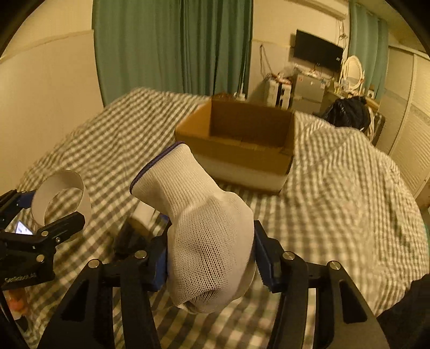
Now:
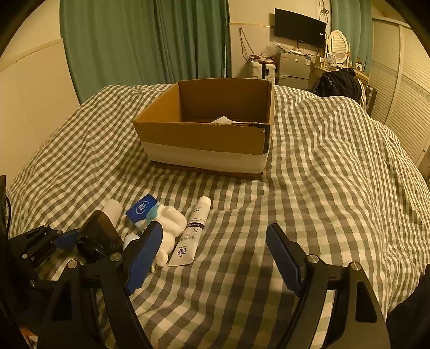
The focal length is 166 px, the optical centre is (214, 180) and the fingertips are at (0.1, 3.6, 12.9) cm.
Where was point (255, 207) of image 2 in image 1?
[276, 218]
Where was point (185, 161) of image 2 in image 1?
[216, 173]
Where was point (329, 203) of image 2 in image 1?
[332, 221]
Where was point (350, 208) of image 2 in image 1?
[348, 226]
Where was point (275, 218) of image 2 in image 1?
[292, 228]
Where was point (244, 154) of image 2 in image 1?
[270, 174]
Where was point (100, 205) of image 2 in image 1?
[132, 202]
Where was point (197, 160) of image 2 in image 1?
[227, 174]
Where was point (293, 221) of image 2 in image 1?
[305, 231]
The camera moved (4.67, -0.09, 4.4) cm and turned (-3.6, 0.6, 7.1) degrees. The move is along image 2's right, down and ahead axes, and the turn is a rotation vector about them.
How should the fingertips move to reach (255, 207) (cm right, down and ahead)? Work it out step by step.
Match in image 1: (276, 218)
Lens distortion: too large to triangulate
Estimated depth ≈ 20.1 cm
Right of the camera = (x - centre x) × depth / focal length = (255 - 214) × 20.1 / 166 = 5.0 cm
Down from the camera = (y - centre y) × depth / focal length = (207 - 180) × 20.1 / 166 = 3.3 cm
From the fingertips = (right, down, depth) - fingertips = (5.0, 3.3, 20.1) - (0.1, 3.6, 12.9) = (4.9, -0.3, 7.2) cm
Is that point where the fingertips would close? no
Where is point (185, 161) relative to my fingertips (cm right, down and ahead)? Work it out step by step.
Match in image 1: (216, 173)
Lens distortion: small
Without the rotation = (216, 173) rotated by (3.6, -0.6, -7.1) degrees = (213, 162)
Parallax in x = 213 - 185 = 28 px
Pixels from centre = 213 - 214 = -1 px
Depth = (focal length × move right - pixels from centre × move ahead) / parallax = (166 × 4.67 - (-1) × 4.4) / 28 = (775.22 - (-4.4)) / 28 = 779.62 / 28 = 27.8 cm
Right of the camera = (x - centre x) × depth / focal length = (185 - 214) × 27.8 / 166 = -4.9 cm
Down from the camera = (y - centre y) × depth / focal length = (161 - 180) × 27.8 / 166 = -3.2 cm
From the fingertips = (right, down, depth) - fingertips = (-4.9, -3.2, 27.8) - (0.1, 3.6, 12.9) = (-5.0, -6.8, 14.9) cm
Is that point where the fingertips would close? no
